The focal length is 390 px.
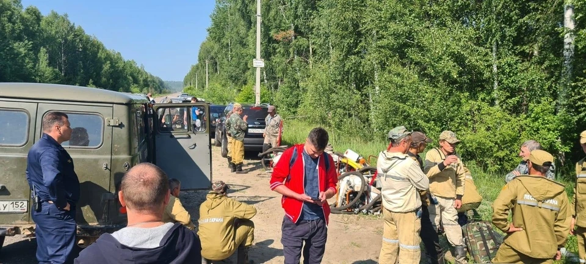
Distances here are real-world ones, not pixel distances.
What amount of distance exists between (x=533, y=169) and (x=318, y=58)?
19699mm

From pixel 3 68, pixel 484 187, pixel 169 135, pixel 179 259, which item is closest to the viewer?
pixel 179 259

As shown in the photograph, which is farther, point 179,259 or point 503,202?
point 503,202

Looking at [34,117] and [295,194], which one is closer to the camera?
[295,194]

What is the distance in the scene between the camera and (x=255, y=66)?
1633cm

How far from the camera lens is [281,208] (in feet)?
25.1

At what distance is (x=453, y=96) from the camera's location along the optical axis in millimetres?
11102

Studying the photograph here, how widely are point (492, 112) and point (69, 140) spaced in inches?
385

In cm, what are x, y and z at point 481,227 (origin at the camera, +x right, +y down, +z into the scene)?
(239, 121, 497)

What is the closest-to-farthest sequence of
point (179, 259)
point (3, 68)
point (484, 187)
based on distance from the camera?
point (179, 259) < point (484, 187) < point (3, 68)

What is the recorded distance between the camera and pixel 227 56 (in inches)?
2046

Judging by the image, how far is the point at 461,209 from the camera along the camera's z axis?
5328 mm

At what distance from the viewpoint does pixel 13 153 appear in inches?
174

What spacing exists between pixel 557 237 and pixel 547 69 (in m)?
8.14

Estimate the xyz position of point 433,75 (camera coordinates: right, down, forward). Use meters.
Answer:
(4.12, -1.66, 11.51)

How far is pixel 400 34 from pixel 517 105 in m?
4.73

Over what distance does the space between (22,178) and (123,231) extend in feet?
11.6

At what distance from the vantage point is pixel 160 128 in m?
6.77

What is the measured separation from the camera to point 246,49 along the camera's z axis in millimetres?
37406

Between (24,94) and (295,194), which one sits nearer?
(295,194)

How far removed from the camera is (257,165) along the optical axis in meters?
12.0

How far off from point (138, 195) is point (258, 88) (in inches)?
625

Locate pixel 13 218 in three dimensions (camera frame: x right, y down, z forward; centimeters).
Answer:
(-315, 97, 441)
